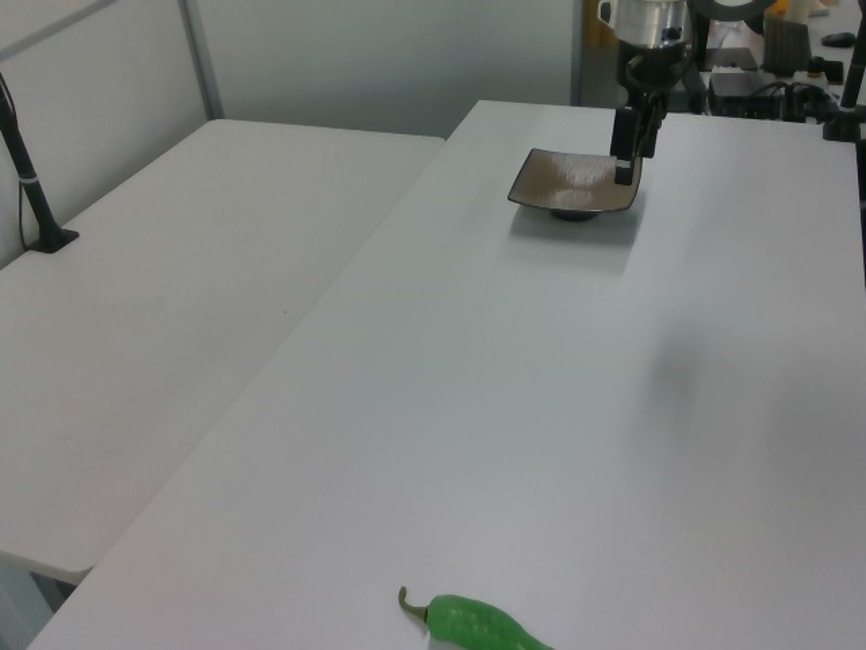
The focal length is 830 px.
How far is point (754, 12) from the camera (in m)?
0.819
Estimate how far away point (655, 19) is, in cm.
92.4
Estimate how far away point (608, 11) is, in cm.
100.1
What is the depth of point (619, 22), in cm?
95.8
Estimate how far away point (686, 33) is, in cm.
94.6
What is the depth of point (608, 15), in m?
1.003
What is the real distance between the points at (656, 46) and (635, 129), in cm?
9.5
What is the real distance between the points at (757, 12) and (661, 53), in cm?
15.4
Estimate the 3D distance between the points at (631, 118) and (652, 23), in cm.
10.6
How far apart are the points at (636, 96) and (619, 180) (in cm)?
10.4
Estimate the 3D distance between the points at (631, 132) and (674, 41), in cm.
10.9
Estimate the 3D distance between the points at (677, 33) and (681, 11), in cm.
2.4
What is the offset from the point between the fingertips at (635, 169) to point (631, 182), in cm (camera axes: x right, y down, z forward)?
-1.5, 2.3, -4.2
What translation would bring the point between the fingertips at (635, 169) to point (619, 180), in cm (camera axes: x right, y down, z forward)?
-3.0, 2.1, -4.1
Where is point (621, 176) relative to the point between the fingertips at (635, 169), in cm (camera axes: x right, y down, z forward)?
-2.8, 1.7, -4.5
